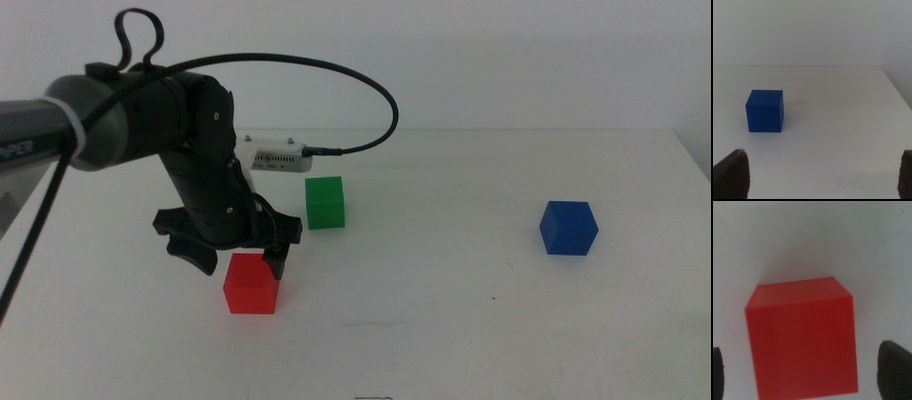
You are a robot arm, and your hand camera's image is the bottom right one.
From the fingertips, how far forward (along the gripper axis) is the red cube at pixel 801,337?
0.3 inches along the approach axis.
